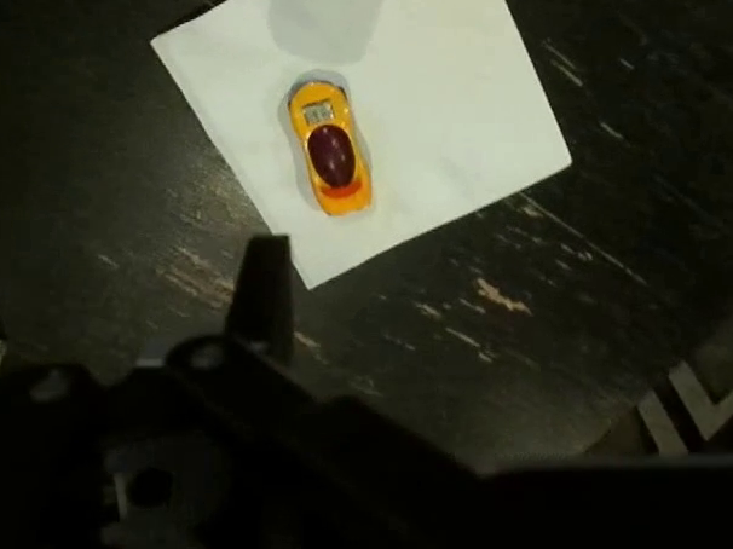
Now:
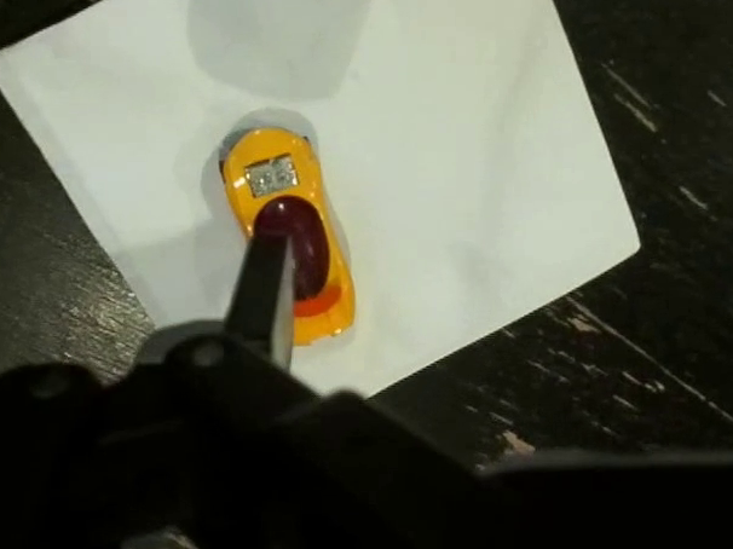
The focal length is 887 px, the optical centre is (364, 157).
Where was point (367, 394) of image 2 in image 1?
[384, 248]
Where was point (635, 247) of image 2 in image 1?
[568, 162]
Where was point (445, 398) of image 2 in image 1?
[437, 253]
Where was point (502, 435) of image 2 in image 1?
[476, 281]
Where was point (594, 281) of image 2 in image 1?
[539, 183]
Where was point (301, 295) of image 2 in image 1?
[337, 185]
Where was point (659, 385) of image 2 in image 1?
[588, 254]
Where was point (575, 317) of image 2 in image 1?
[526, 206]
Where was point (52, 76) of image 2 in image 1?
[189, 49]
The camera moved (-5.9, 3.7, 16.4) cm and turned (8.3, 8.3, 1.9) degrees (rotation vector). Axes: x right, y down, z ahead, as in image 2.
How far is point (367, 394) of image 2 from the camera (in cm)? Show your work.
Same point in image 1: (384, 248)
Lens distortion: small
With the camera's turn undone = (384, 248) rotated by (-8.3, -8.3, -1.9) degrees = (259, 384)
Shift in x = 259 - 367 = -108 px
Pixels from centre = 259 - 364 = -105 px
Depth = (focal length * move right - pixels from centre * move ahead) / shift = (887 * (-5.9) - (-105) * 16.4) / (-108) = (-5233.3 - (-1722)) / (-108) = -3511.3 / (-108) = 32.5 cm
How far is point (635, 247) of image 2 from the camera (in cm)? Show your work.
Same point in image 1: (568, 162)
Lens distortion: small
With the camera's turn undone = (568, 162) rotated by (-8.3, -8.3, -1.9) degrees = (440, 286)
Shift in x = 440 - 635 = -195 px
Pixels from centre = 440 - 364 = 76 px
Depth = (focal length * move right - pixels from centre * move ahead) / shift = (887 * (-5.9) - 76 * 16.4) / (-195) = (-5233.3 - 1246.4) / (-195) = -6479.7 / (-195) = 33.2 cm
